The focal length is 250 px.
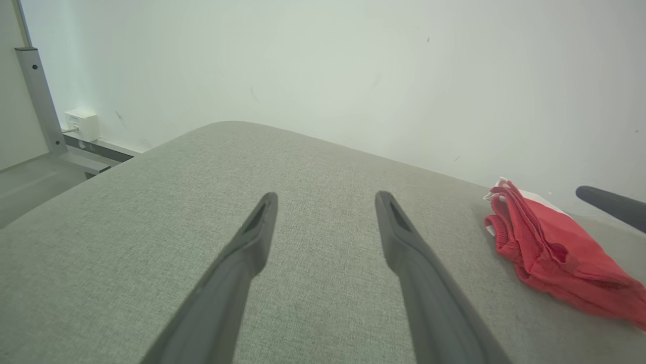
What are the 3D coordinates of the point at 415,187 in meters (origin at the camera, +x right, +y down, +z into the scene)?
(0.150, -0.007, 0.406)

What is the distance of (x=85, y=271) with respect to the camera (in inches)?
7.79

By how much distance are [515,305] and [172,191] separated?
1.313 ft

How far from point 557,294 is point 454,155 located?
0.48 meters

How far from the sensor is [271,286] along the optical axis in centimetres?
21.9

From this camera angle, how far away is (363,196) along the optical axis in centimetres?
34.8

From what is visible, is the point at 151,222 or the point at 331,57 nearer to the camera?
the point at 151,222

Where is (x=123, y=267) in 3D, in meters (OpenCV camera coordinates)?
(-0.176, 0.066, 0.207)

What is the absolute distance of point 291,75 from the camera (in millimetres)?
644

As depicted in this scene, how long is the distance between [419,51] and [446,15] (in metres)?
0.09

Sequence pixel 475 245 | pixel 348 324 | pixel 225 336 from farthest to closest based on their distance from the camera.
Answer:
1. pixel 475 245
2. pixel 348 324
3. pixel 225 336

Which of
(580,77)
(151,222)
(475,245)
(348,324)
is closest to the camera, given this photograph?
(348,324)

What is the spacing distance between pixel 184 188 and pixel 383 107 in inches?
20.57

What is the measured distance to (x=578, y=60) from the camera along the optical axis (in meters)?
0.52

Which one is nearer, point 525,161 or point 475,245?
point 475,245

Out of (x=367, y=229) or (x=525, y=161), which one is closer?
(x=367, y=229)

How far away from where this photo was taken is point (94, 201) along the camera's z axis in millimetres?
262

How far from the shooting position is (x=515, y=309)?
244 mm

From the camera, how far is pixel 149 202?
270mm

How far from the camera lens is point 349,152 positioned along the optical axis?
1.592 feet

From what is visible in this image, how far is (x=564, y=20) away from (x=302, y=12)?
57.7 centimetres

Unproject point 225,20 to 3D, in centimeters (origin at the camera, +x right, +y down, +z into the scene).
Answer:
(-25.3, -43.5, 60.9)

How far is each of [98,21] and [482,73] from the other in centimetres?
105.4
